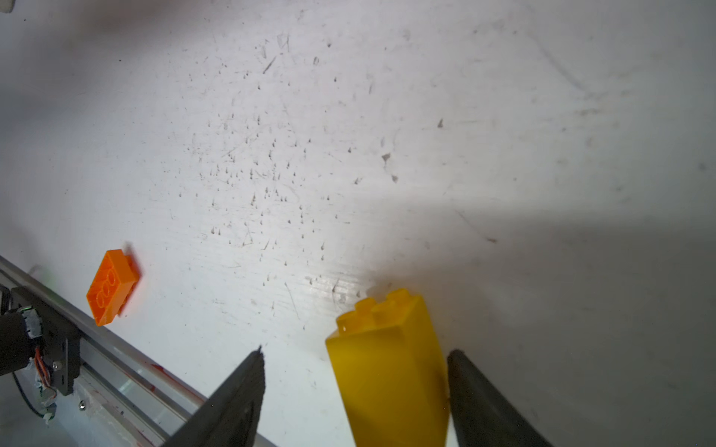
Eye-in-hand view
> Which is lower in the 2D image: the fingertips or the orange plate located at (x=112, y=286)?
the fingertips
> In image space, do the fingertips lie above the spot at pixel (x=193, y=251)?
no
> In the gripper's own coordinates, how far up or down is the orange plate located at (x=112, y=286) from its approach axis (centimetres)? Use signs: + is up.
-5.0
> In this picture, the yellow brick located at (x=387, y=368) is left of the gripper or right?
right
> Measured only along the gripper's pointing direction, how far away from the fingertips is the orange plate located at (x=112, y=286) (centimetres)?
10.1
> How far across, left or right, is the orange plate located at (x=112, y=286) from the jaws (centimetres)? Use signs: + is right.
-19.8
